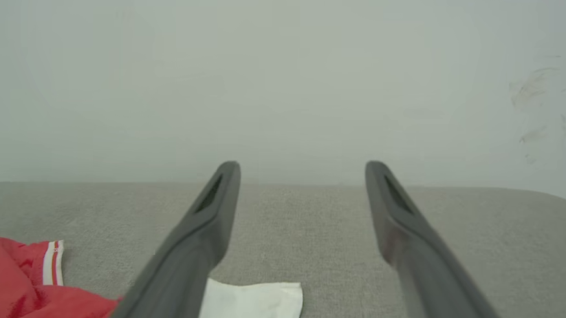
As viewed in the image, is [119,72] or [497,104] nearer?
[497,104]

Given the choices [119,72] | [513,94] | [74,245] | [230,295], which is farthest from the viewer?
[119,72]

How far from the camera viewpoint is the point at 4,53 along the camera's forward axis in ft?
2.167

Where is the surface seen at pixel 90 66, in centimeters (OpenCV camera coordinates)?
(-38.7, -18.6, 64.2)

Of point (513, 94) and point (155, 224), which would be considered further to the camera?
point (513, 94)

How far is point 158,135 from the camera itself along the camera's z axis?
680 mm

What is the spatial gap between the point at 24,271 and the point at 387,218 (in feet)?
1.239

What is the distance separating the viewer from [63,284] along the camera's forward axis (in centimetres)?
30.2

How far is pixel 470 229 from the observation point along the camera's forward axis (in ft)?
1.158

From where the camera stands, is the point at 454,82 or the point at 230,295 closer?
the point at 230,295

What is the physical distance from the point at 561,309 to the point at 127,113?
73.4cm

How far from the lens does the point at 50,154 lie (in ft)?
2.445

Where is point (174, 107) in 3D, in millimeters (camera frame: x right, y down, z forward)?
(-219, -105, 649)

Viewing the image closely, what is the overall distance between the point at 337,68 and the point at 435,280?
1.781 feet

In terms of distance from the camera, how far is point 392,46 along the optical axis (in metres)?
0.539

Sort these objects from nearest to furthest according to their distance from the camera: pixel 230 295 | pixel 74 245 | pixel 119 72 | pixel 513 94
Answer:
pixel 230 295, pixel 74 245, pixel 513 94, pixel 119 72

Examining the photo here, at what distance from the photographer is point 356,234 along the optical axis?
34.7 cm

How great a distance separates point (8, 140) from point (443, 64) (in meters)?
0.958

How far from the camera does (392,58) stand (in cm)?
54.7

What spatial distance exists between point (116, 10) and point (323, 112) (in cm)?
43.1

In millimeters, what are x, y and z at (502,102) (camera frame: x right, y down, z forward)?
(398, -103, 546)

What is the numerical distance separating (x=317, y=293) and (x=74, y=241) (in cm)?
28.1

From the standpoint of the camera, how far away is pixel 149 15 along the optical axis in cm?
58.4
